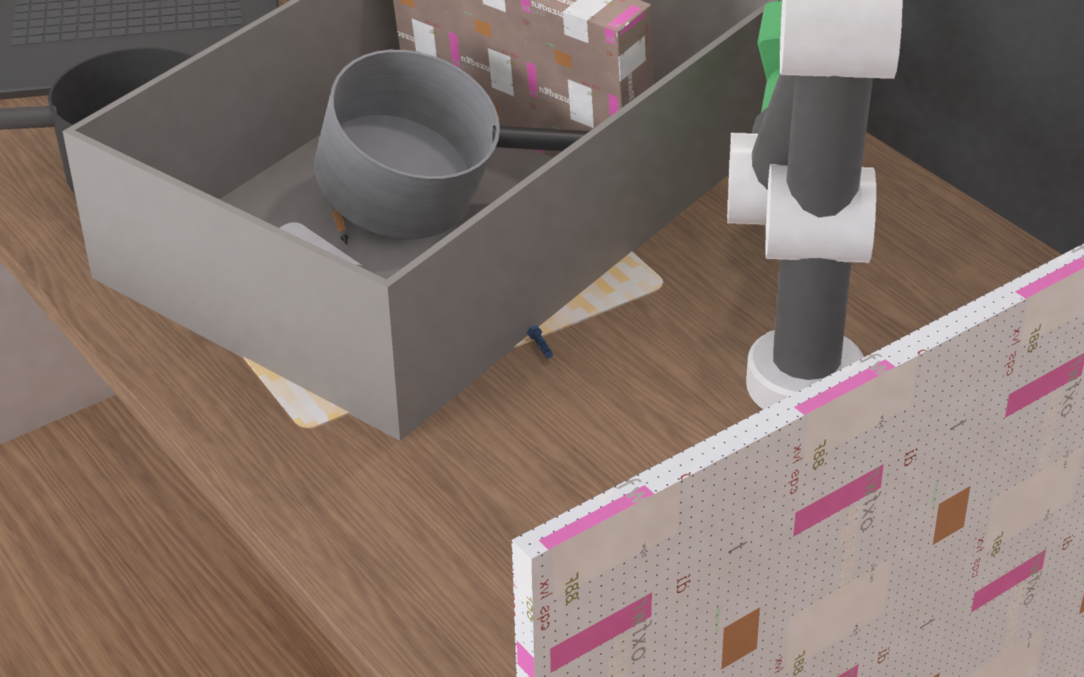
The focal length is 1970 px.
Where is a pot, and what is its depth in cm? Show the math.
Location: (412, 136)
Edge pixels: (397, 237), (474, 81)
Span in the image = sqrt((474 - 397)^2 + (237 - 81)^2) = 174 px
Actual span: about 18.1 cm
Depth = focal length * actual span / span in the image = 1970 * 18.1 / 174 = 204.9 cm
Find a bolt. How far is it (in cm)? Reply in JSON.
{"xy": [539, 340], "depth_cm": 182.5}
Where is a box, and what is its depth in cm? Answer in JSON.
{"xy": [539, 54], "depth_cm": 199.5}
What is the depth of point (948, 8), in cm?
193.5
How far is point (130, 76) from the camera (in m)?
2.101
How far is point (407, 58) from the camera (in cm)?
198.4
